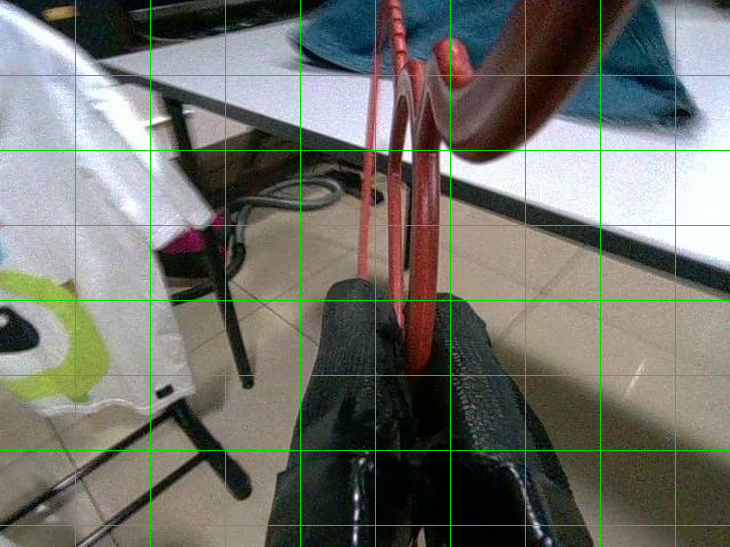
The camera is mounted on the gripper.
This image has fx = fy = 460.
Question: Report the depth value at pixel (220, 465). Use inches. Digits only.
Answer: 34.1

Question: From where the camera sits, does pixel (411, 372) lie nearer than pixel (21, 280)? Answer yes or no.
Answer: Yes

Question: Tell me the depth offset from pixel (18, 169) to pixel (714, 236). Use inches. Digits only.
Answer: -9.8

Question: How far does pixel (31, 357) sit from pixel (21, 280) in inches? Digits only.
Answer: 5.6

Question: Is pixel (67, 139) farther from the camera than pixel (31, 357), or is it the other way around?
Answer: pixel (31, 357)

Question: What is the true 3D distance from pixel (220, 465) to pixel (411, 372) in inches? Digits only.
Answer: 35.9

